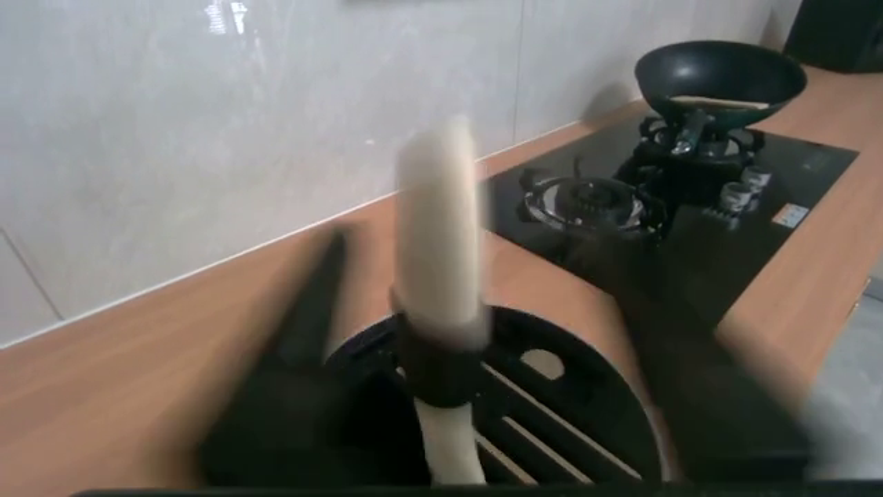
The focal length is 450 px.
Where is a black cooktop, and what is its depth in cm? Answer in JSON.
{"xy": [715, 240], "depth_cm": 55.8}
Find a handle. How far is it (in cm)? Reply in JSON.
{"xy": [697, 119], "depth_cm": 70.3}
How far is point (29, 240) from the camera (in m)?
0.481
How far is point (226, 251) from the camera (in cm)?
61.9
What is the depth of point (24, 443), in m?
0.382
